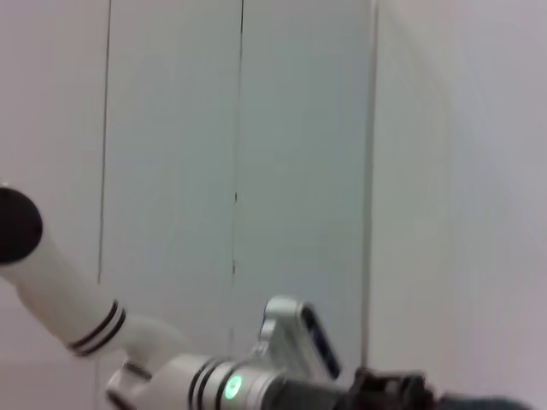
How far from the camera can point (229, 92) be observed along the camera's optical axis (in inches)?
56.14

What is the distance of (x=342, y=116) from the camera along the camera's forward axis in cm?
142.9

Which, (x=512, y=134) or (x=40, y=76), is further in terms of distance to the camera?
(x=40, y=76)

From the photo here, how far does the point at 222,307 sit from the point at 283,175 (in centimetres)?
39.9

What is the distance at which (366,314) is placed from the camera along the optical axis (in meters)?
1.394

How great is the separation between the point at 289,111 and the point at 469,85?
60.6cm

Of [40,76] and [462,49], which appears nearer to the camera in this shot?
[462,49]

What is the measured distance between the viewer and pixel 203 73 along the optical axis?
1426mm

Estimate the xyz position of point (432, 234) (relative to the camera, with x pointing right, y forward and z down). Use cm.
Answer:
(30.0, 101.7, 5.4)

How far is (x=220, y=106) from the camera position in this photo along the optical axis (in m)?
1.425

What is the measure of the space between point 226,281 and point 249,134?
0.408 metres

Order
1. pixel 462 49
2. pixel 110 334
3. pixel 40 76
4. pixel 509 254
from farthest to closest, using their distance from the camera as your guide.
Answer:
1. pixel 40 76
2. pixel 462 49
3. pixel 509 254
4. pixel 110 334

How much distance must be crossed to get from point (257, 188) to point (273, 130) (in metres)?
0.167

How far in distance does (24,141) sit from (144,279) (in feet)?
1.593

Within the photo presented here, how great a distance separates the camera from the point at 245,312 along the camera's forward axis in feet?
4.633

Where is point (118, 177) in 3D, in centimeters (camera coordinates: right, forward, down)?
(-43.6, 140.8, -8.0)

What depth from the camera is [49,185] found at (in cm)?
139.6

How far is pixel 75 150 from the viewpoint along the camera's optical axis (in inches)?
55.14

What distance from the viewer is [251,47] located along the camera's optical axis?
4.695 feet

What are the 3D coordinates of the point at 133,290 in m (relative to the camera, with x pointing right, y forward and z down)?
(-0.394, 1.408, 0.228)

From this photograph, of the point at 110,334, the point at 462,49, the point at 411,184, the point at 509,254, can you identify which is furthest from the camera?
the point at 411,184

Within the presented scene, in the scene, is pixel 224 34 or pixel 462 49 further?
pixel 224 34

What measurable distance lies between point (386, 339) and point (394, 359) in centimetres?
5.7
